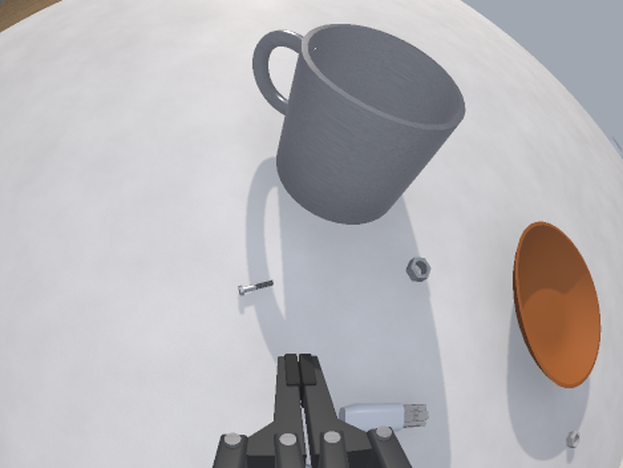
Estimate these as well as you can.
[request] Distance from the point at (234,126) to the mug at (347,136)? Report lengths in cm.
[reply] Roughly 10.4 cm
[request] How much more remote from the camera is the bowl at (555,305) than the mug at (347,136)? Report lengths in cm.
[reply] Roughly 7.3 cm
[request] How far is it from the point at (65,326) over to the plug at (384,415)? Report lengths in cm.
[reply] Roughly 16.6 cm
[request] Camera-to-point at (234,126) range? Report lengths in cm.
[reply] Roughly 20.0 cm
[request] Can you measure the point at (32,291) to the nut at (421,266)? Report lengths in cm.
[reply] Roughly 22.8 cm
[request] What's the distance to the plug at (384,415) from the camera position? Report lengths in cm.
[reply] Roughly 12.9 cm
